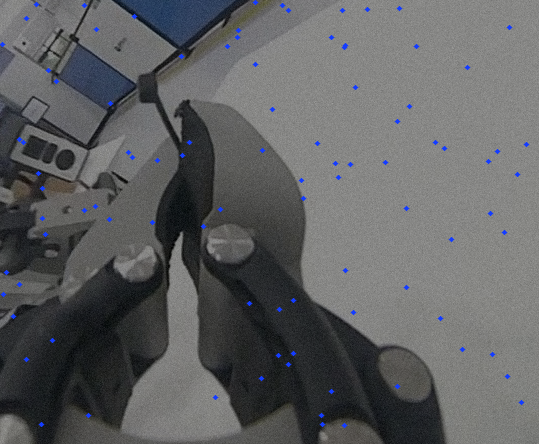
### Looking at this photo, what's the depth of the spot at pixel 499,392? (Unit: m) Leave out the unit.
0.223

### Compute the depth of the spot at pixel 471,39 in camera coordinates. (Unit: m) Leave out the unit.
0.338

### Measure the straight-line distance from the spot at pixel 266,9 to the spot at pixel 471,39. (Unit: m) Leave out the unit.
2.793

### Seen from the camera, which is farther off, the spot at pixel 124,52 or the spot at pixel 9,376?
spot at pixel 124,52

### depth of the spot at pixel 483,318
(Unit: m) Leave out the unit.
0.242

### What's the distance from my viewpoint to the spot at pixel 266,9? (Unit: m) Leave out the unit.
2.827

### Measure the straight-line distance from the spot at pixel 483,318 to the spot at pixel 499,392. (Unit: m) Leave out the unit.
0.032

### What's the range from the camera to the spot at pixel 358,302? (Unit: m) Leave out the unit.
0.301

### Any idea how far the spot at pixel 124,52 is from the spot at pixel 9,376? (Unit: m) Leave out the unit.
4.883

